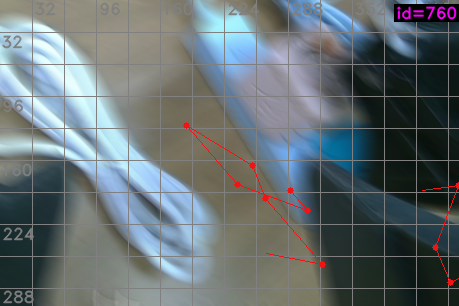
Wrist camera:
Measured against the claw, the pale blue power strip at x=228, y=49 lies right.
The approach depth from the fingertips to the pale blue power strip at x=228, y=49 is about 6.1 inches.
